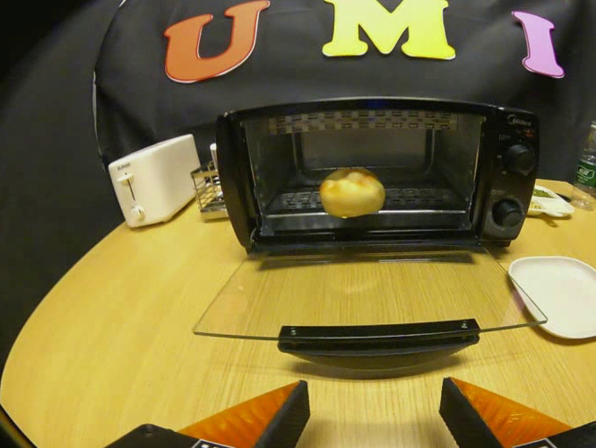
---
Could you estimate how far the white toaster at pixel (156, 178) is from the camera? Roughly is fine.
The camera is 0.46 metres from the white toaster at pixel (156, 178).

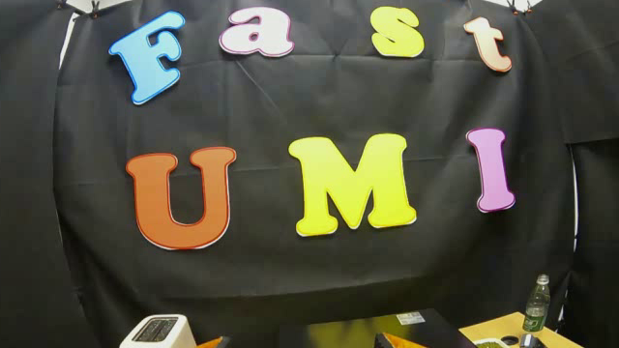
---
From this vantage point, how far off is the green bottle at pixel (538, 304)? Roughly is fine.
Roughly 0.48 metres from the viewpoint.

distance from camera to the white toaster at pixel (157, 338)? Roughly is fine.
It's about 0.46 metres away.

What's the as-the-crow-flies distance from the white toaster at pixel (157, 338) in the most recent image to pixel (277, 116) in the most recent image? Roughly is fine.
Estimated: 0.66 metres.

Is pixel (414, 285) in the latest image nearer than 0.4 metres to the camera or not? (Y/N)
N

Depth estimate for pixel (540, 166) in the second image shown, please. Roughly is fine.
Roughly 0.83 metres.

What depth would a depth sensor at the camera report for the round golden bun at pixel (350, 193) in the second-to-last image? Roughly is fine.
Maybe 0.28 metres.

